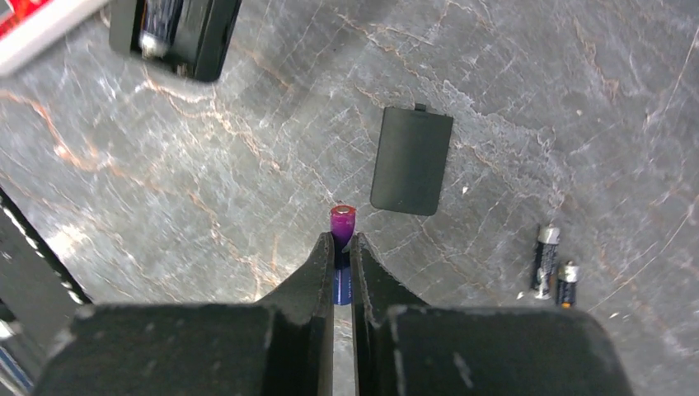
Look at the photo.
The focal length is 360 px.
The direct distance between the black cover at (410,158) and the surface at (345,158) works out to 4 cm.
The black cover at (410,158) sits 19 cm from the camera.
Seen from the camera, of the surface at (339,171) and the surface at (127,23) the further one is the surface at (339,171).
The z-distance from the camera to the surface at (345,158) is 20 cm.
